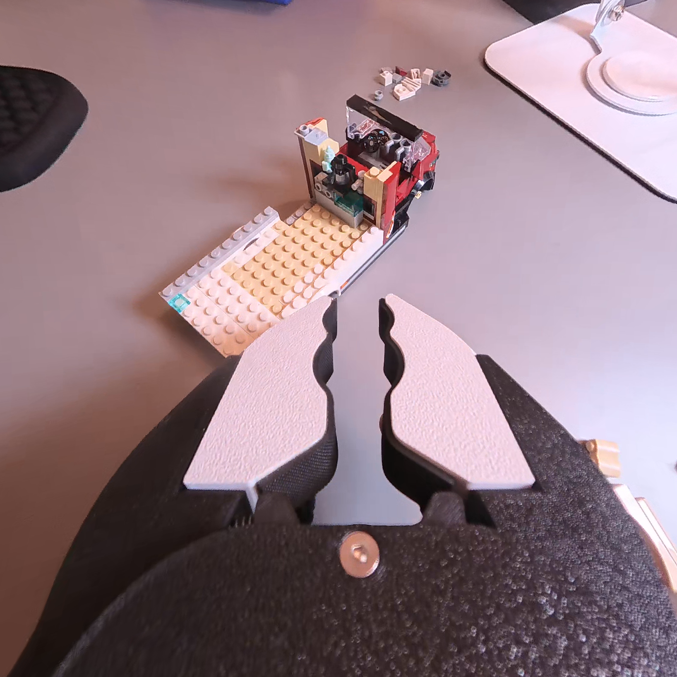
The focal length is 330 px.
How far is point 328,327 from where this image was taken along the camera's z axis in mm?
112

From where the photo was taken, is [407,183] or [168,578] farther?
[407,183]

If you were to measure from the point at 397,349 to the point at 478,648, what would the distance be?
0.065 meters

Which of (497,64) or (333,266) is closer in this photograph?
(333,266)

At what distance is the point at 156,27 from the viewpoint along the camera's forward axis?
331 mm

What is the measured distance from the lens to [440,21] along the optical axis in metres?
0.309

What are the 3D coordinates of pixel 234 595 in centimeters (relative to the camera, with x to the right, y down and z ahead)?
(-1.4, 3.5, 4.8)

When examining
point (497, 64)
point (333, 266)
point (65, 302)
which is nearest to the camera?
point (333, 266)

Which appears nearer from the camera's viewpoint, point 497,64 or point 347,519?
point 347,519

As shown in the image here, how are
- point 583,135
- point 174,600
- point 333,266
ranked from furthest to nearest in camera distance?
point 583,135 > point 333,266 > point 174,600

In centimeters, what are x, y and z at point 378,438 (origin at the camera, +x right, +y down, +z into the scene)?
(2.1, 5.1, 17.3)

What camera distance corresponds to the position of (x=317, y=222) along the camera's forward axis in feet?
0.660

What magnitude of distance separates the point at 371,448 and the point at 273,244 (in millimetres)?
128

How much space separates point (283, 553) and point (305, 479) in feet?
0.068

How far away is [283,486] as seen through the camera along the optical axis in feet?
0.227

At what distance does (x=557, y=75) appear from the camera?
0.864ft

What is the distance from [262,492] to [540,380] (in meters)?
0.167

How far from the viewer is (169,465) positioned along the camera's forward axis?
0.229 ft

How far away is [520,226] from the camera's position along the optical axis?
0.214 metres

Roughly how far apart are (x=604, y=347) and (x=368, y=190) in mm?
160

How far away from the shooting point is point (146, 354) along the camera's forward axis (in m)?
0.200

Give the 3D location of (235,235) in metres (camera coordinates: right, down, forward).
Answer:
(-0.059, -0.061, 0.194)

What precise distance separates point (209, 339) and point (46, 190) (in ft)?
0.661
